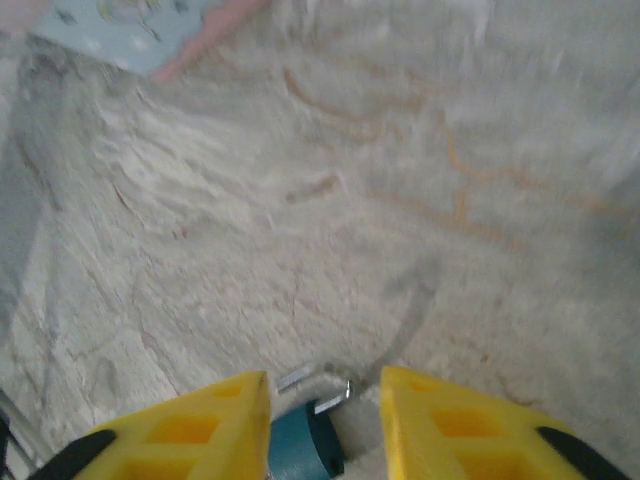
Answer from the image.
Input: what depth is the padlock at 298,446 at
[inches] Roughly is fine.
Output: approximately 5 in
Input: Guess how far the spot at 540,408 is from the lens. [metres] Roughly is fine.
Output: approximately 0.10 m
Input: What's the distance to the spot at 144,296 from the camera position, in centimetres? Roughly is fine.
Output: approximately 20 cm
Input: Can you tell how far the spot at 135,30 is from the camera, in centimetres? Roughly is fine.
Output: approximately 16 cm
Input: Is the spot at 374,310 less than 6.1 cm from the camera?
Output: no
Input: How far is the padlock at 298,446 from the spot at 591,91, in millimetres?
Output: approximately 127 mm
